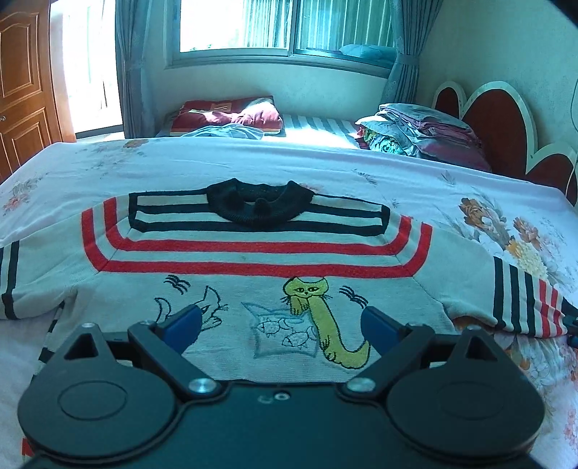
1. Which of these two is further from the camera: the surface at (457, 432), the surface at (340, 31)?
surface at (340, 31)
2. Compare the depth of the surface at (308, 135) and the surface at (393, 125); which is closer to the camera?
surface at (393, 125)
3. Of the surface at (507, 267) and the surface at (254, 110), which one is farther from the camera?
surface at (254, 110)
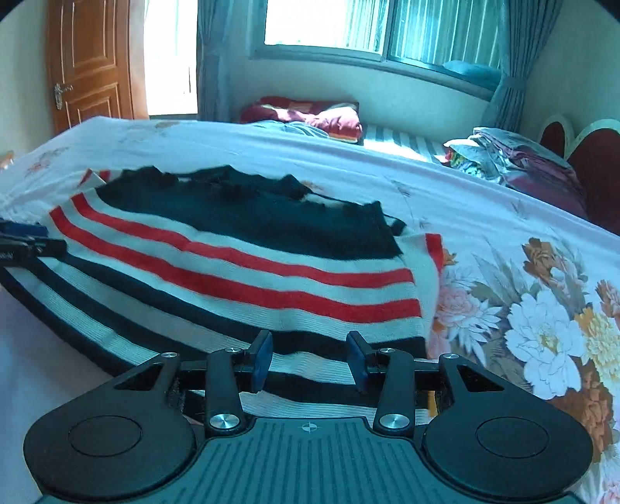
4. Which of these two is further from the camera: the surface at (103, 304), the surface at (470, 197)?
surface at (470, 197)
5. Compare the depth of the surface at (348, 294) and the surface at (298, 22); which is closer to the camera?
surface at (348, 294)
